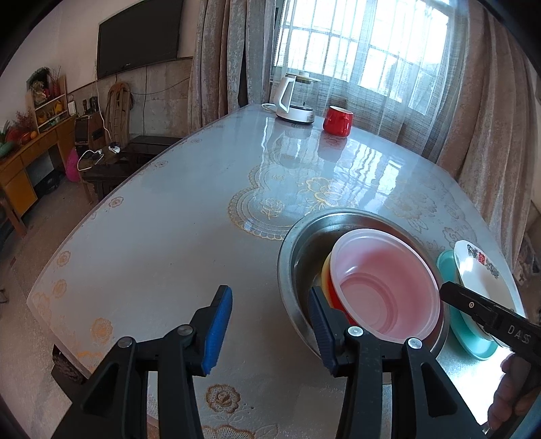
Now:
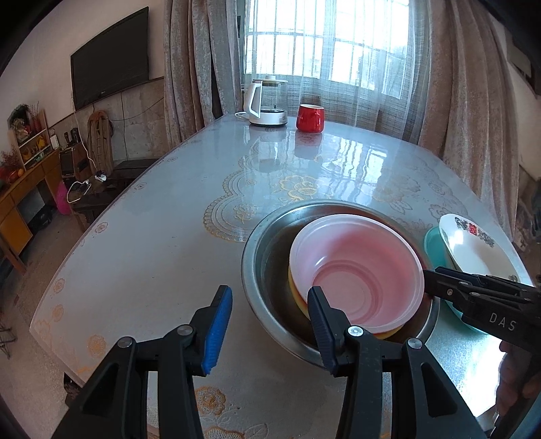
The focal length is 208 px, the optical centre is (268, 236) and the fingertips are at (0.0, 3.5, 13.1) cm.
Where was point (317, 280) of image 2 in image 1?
[341, 287]
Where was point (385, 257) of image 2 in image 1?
[407, 275]
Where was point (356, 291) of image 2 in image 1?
[374, 305]
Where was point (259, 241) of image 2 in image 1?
[295, 242]
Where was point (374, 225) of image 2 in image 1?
[401, 243]
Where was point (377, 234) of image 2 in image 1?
[403, 252]
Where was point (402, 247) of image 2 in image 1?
[424, 268]
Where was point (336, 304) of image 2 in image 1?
[356, 314]
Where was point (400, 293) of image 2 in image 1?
[416, 313]
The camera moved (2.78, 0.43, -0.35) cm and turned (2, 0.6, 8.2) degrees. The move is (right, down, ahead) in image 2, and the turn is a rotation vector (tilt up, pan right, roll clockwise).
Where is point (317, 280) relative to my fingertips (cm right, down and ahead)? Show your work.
Match in image 1: (341, 287)
Lens distortion: too large to triangulate
Depth ≈ 18.7 cm
Right of the camera ≈ 4.5 cm
Down from the camera ≈ 4.1 cm
From the fingertips = (right, down, depth) - fingertips = (4.5, 4.1, 18.7) - (0.0, 3.5, 13.1) = (4.5, 0.6, 5.6) cm
Would closing now pinch that exact spot? no
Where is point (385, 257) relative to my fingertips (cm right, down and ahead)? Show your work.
Match in image 1: (407, 275)
Lens distortion: too large to triangulate
Depth ≈ 17.3 cm
Right of the camera ≈ 11.0 cm
Down from the camera ≈ 2.0 cm
From the fingertips = (right, down, depth) - fingertips = (11.0, 2.0, 17.3) - (0.0, 3.5, 13.1) = (11.0, -1.5, 4.2) cm
Would closing now pinch that exact spot? no
